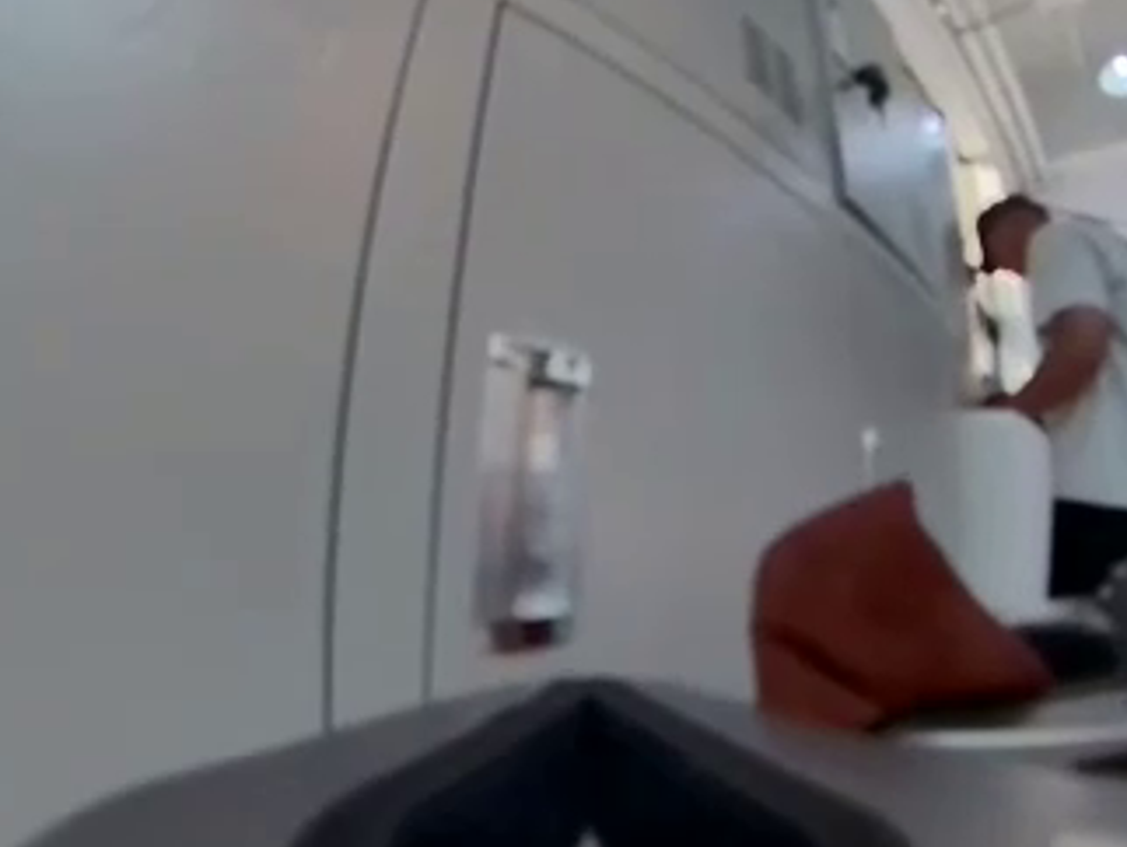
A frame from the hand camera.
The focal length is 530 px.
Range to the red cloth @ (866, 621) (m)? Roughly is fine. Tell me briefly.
From the lens, the red cloth @ (866, 621) is about 0.11m away.

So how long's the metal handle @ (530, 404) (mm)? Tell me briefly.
The maximum extent of the metal handle @ (530, 404) is roughly 110mm.

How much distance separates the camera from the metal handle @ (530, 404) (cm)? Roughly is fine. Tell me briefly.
In camera coordinates, the metal handle @ (530, 404) has a depth of 18cm.

